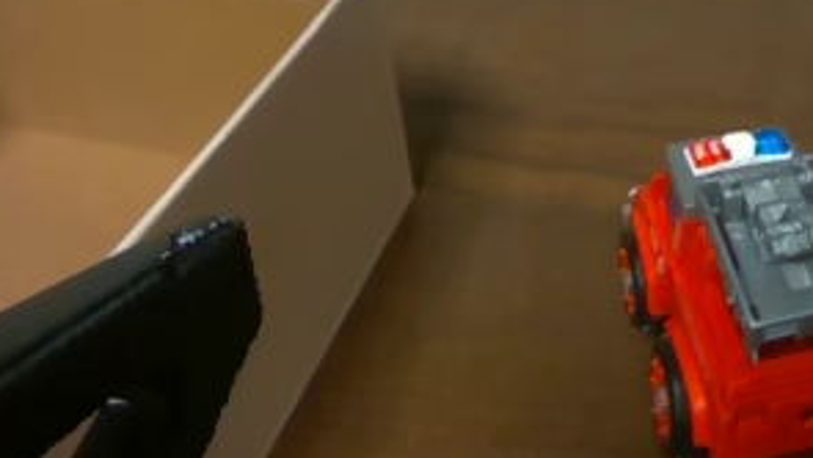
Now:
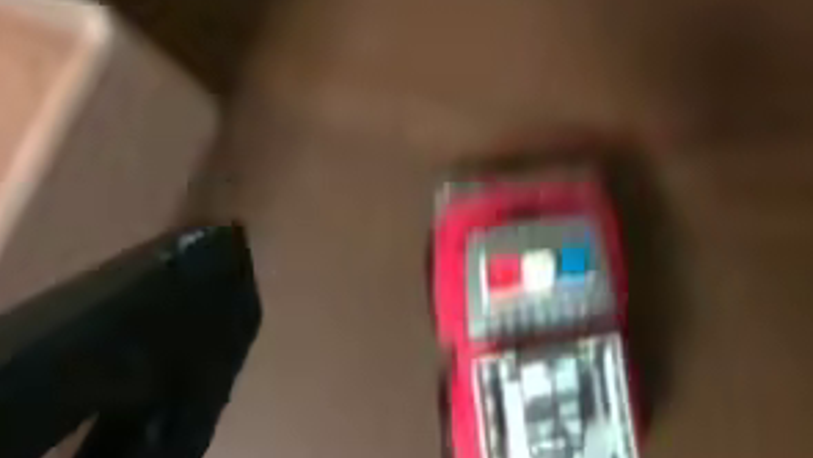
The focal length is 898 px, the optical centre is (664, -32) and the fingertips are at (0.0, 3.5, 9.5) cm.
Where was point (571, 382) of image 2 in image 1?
[792, 191]
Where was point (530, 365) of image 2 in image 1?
[750, 183]
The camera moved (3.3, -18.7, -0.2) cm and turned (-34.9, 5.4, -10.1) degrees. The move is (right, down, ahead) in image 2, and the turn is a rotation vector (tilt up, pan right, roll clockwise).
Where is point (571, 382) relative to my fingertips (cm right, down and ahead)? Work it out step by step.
Match in image 1: (792, 191)
Lens distortion: small
Without the rotation = (792, 191) rotated by (34.9, -5.4, 10.1) degrees = (716, -360)
Parallax in y = -360 - 382 = -742 px
Pixels from centre = -360 - (-32) = -328 px
Depth = (focal length × move down - pixels from centre × move ahead) / parallax = (898 × (-18.7) - (-328) × (-0.2)) / (-742) = (-16792.6 - 65.6) / (-742) = -16858.2 / (-742) = 22.7 cm
Right of the camera = (x - centre x) × depth / focal length = (571 - 664) × 22.7 / 898 = -2.4 cm
Down from the camera = (y - centre y) × depth / focal length = (382 - (-32)) × 22.7 / 898 = 10.5 cm
Offset = (right, down, depth) - fingertips = (-2.4, 10.5, 22.7) - (0.0, 3.5, 9.5) = (-2.4, 7.0, 13.2) cm
Would the fingertips close on that exact spot? no
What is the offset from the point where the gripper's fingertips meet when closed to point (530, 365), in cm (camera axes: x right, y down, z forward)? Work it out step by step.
Match in image 1: (750, 183)
Lens distortion: small
Without the rotation = (750, 183) rotated by (34.9, -5.4, 10.1) degrees = (675, -377)
Parallax in y = -377 - 365 = -742 px
Pixels from centre = -377 - (-32) = -345 px
Depth = (focal length × move down - pixels from centre × move ahead) / parallax = (898 × (-18.7) - (-345) × (-0.2)) / (-742) = (-16792.6 - 69) / (-742) = -16861.6 / (-742) = 22.7 cm
Right of the camera = (x - centre x) × depth / focal length = (530 - 664) × 22.7 / 898 = -3.4 cm
Down from the camera = (y - centre y) × depth / focal length = (365 - (-32)) × 22.7 / 898 = 10.0 cm
Offset = (right, down, depth) - fingertips = (-3.4, 10.0, 22.7) - (0.0, 3.5, 9.5) = (-3.4, 6.5, 13.2) cm
Would the fingertips close on that exact spot? no
